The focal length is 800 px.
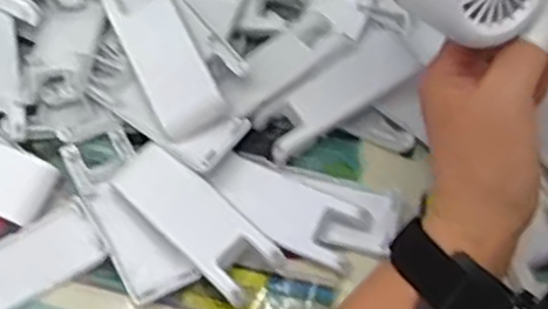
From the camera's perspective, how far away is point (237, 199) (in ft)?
1.500

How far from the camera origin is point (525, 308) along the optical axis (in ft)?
1.257

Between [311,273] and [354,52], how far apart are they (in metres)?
0.135

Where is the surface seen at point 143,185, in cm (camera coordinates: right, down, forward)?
(-7.3, 1.7, 45.1)

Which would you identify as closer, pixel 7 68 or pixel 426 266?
pixel 426 266

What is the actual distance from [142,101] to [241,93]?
0.189 ft

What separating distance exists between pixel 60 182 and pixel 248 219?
11.5 cm

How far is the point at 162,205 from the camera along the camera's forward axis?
1.465 feet

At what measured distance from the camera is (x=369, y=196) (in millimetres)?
467

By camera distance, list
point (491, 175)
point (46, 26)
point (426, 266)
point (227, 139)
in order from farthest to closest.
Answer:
1. point (46, 26)
2. point (227, 139)
3. point (426, 266)
4. point (491, 175)

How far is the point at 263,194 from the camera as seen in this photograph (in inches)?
17.97

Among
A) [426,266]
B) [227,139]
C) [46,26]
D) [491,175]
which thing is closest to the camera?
[491,175]

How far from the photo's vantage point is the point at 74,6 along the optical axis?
0.497 metres

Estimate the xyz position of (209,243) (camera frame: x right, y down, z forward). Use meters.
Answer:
(-0.035, 0.048, 0.435)

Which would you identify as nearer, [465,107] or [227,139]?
[465,107]

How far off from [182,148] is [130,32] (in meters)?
0.077

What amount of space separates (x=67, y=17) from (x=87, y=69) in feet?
0.173

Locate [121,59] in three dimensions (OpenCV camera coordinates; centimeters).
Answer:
(-9.0, -5.6, 47.5)

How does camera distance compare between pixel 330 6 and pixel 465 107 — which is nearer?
pixel 465 107

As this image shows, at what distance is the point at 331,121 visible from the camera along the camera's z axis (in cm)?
47.0

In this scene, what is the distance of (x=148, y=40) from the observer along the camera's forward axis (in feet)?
1.526

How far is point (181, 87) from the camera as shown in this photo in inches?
17.89

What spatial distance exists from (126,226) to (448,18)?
22.2 centimetres
